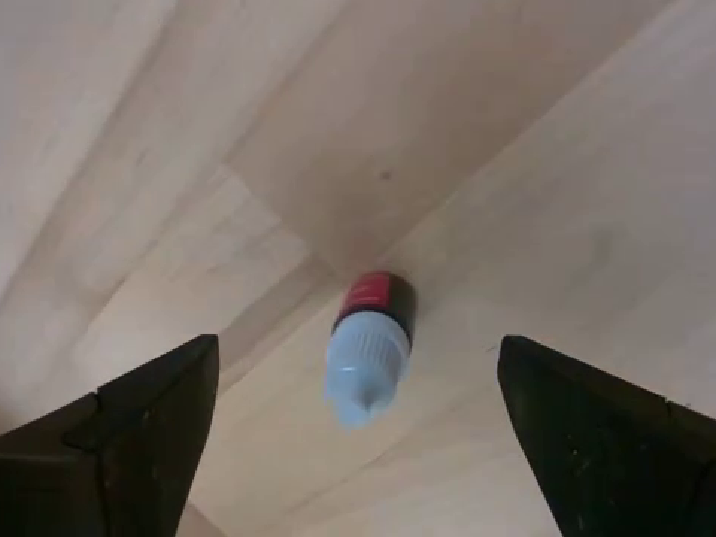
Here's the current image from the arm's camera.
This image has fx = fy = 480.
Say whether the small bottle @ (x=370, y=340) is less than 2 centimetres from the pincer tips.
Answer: yep
